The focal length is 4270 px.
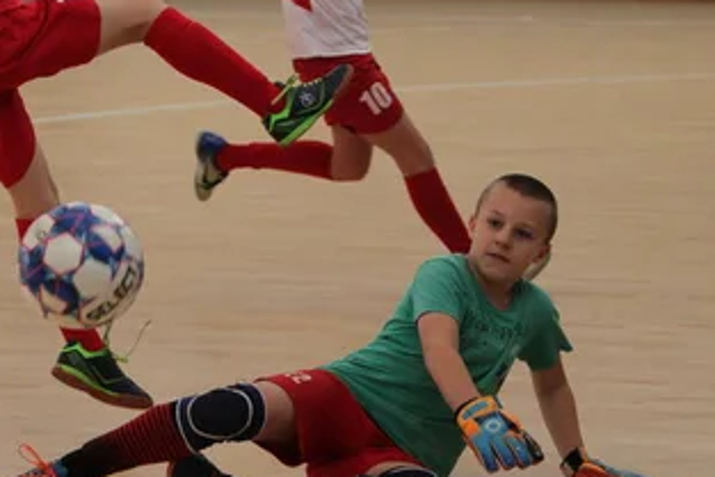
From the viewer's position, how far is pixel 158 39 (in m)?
10.4

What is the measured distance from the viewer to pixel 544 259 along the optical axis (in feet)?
26.9

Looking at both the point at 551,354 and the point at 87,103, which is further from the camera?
the point at 87,103

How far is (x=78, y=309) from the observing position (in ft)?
28.7

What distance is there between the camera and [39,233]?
8859 mm

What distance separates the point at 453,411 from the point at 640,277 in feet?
16.3

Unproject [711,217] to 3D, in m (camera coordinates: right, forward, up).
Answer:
(1.20, 14.46, 0.07)

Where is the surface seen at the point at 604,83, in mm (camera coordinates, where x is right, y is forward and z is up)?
(1256, 21753, 791)

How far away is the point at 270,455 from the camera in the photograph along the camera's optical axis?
900 cm

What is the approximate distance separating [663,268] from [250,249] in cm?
156

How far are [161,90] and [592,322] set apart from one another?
36.0ft

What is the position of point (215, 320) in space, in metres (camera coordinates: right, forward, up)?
(-0.39, 11.67, -0.22)

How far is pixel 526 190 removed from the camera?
26.4 feet

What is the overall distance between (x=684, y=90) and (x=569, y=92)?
567mm

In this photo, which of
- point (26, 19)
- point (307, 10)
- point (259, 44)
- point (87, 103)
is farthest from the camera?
point (259, 44)

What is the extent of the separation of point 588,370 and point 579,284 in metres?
2.05

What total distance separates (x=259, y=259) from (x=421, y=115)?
6310 millimetres

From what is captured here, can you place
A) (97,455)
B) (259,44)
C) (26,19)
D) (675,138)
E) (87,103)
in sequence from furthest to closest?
(259,44) > (87,103) > (675,138) > (26,19) > (97,455)

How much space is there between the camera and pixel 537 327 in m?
8.25

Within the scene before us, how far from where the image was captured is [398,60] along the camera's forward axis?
24.1m

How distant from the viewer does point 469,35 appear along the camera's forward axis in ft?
87.6

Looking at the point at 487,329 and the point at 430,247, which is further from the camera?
the point at 430,247

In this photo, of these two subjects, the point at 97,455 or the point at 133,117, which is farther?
the point at 133,117
